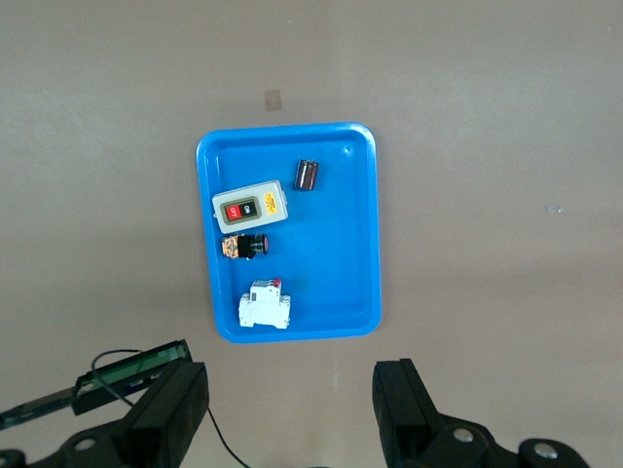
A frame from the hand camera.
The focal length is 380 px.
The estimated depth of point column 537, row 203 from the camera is 59.7cm.
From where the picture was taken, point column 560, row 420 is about 67.2cm away.
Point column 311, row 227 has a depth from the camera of 59.8cm.
